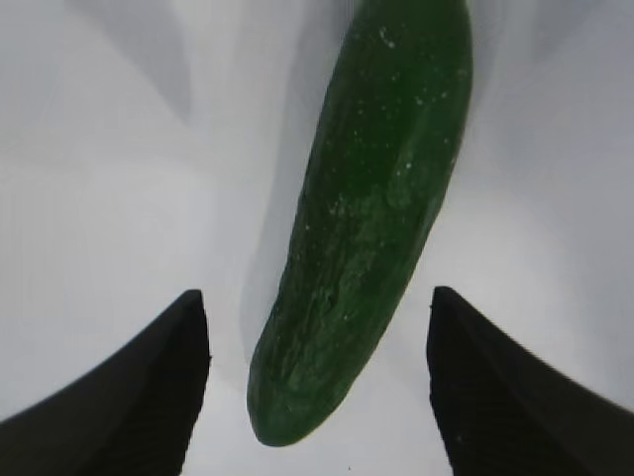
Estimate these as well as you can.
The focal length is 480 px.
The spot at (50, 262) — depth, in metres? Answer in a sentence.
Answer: Its depth is about 0.206m.
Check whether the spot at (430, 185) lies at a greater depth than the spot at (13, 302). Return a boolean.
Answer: False
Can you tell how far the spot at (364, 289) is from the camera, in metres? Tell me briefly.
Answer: Approximately 0.141m.
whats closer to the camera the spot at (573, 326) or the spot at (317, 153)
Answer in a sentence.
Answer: It looks like the spot at (317, 153) is nearer.
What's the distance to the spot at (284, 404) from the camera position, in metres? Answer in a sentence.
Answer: Its depth is about 0.165m.
